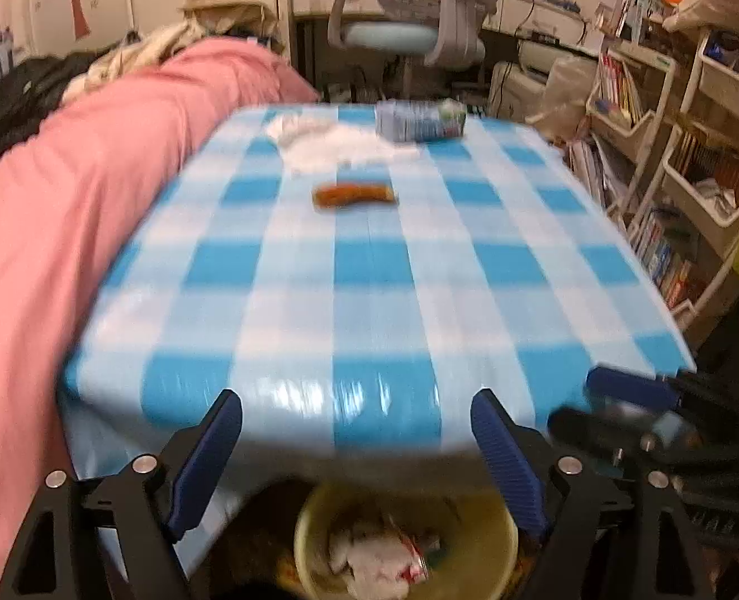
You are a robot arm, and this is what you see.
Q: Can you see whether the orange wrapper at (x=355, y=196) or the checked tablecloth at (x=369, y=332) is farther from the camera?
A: orange wrapper
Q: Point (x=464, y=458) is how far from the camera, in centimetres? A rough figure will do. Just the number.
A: 18
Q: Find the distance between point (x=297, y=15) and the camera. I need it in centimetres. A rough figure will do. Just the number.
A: 97
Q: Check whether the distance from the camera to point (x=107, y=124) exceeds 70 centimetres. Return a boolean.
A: false
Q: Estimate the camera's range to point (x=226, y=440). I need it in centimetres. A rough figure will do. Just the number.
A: 9
